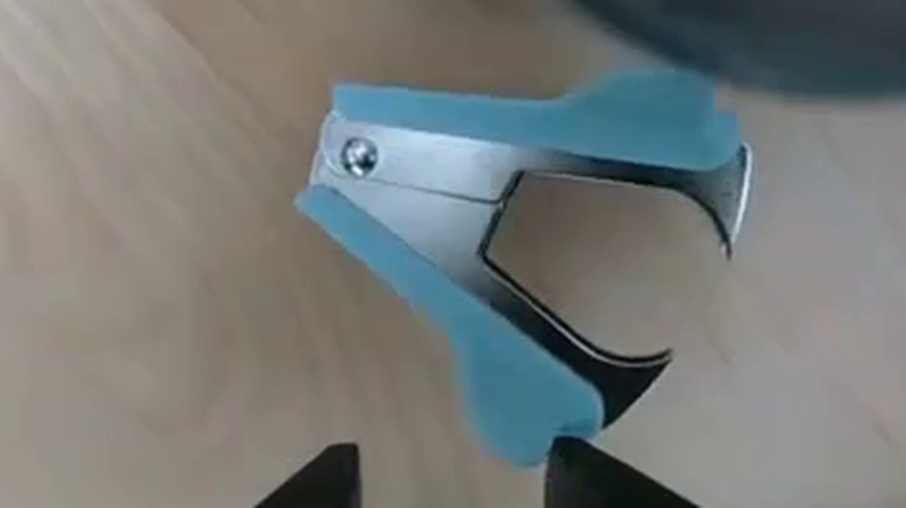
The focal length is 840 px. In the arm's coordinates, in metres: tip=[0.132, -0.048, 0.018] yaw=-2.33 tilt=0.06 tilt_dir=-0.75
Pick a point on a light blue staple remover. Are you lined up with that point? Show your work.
Light blue staple remover: at (427, 155)
Where the gripper would land: (436, 396)
Offset right in the image ≈ -0.003 m
Offset up in the image ≈ 0.040 m
Image right, in the arm's axes = (cos(yaw), sin(yaw)) = (cos(-2.33), sin(-2.33)) = (-0.688, -0.725)
Image up, in the arm's axes = (-sin(yaw), cos(yaw)) = (0.725, -0.688)
Move = offset right × image right + offset up × image up = -0.003 × (-0.688, -0.725) + 0.040 × (0.725, -0.688) = (0.031, -0.025) m
Target = tip + move = (0.132, -0.048) + (0.031, -0.025) = (0.163, -0.073) m
Length of the move = √(0.031² + (-0.025)²) = 0.040 m
Lined up (within 0.02 m)? 0.040 ≥ 0.02, so no
